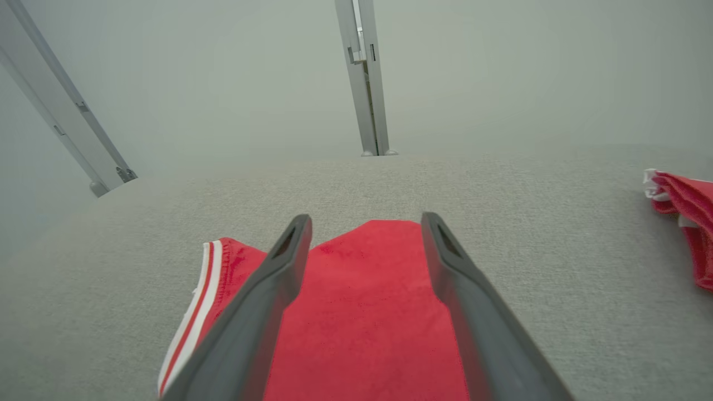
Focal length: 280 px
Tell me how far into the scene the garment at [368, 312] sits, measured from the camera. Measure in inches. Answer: About 7.2 inches
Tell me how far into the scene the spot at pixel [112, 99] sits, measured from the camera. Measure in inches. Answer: About 35.3 inches
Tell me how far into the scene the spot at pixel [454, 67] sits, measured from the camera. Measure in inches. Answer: About 23.9 inches
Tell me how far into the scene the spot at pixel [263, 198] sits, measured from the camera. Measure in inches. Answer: About 15.4 inches
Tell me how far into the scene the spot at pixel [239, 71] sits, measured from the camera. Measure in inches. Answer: About 28.9 inches
